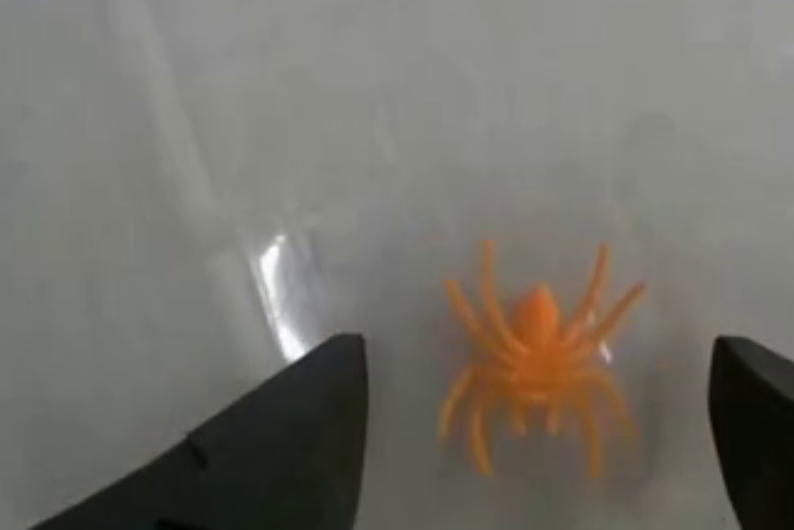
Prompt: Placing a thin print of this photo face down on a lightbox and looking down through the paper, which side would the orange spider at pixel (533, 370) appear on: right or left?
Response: left

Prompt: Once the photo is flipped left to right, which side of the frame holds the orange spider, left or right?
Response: left

